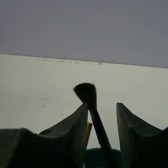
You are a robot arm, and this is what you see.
[INFO] left or right the bristle-headed brush near [85, 91]: left
